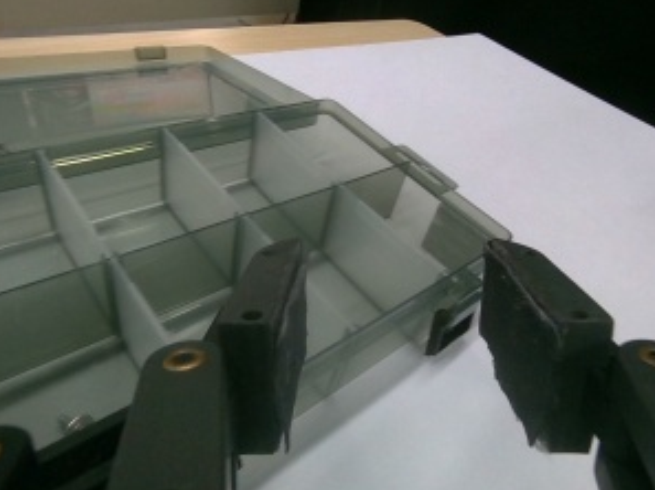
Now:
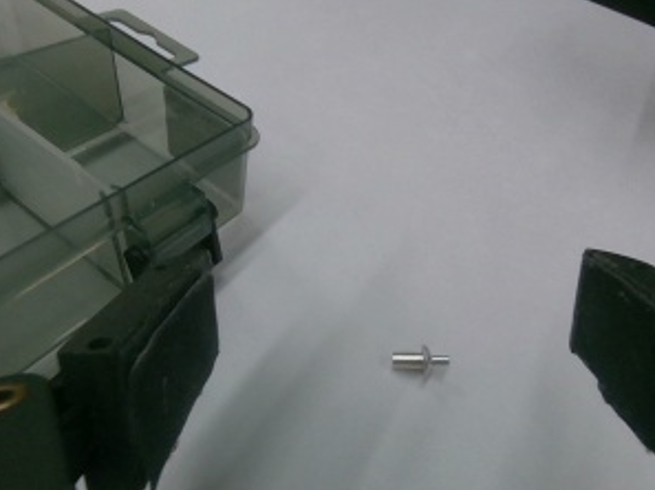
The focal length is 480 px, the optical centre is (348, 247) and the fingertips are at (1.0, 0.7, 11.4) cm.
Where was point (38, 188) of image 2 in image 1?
[366, 259]
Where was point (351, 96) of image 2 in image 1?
[535, 221]
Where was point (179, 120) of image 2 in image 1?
[443, 227]
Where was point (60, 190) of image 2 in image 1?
[390, 264]
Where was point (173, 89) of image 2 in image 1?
[446, 206]
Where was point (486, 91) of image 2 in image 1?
[640, 232]
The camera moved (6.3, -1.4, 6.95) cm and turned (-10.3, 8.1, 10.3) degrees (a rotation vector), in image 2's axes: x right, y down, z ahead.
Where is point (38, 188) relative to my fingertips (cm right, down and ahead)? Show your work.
In image 1: (366, 259)
Lens distortion: small
With the camera's turn undone = (366, 259) rotated by (10.3, -8.1, -10.3) degrees = (292, 175)
Shift in x = 292 − 38 = 254 px
Pixels from centre = 292 − 348 = -56 px
Depth = (focal length × move right − pixels from centre × move ahead) ÷ shift = (480 × 6.3 − (-56) × 6.95) ÷ 254 = (3024 − (-389.2)) ÷ 254 = 3413.2 ÷ 254 = 13.4 cm
Right of the camera = (x − centre x) × depth ÷ focal length = (38 − 348) × 13.4 ÷ 480 = -8.7 cm
Down from the camera = (y − centre y) × depth ÷ focal length = (188 − 247) × 13.4 ÷ 480 = -1.6 cm
From the fingertips = (right, down, depth) − fingertips = (-8.7, -1.6, 13.4) − (1.0, 0.7, 11.4) = (-9.7, -2.3, 2.0) cm
Between the fingers? no
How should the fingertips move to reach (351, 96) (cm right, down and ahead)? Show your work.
In image 1: (535, 221)
Lens distortion: small
With the camera's turn undone = (535, 221) rotated by (10.3, -8.1, -10.3) degrees = (450, 109)
Shift in x = 450 − 351 = 99 px
Pixels from centre = 450 − 348 = 102 px
Depth = (focal length × move right − pixels from centre × move ahead) ÷ shift = (480 × 6.3 − 102 × 6.95) ÷ 99 = (3024 − 708.9) ÷ 99 = 2315.1 ÷ 99 = 23.4 cm
Right of the camera = (x − centre x) × depth ÷ focal length = (351 − 348) × 23.4 ÷ 480 = 0.1 cm
Down from the camera = (y − centre y) × depth ÷ focal length = (96 − 247) × 23.4 ÷ 480 = -7.4 cm
From the fingertips = (right, down, depth) − fingertips = (0.1, -7.4, 23.4) − (1.0, 0.7, 11.4) = (-0.9, -8.1, 12.0) cm
Between the fingers? no
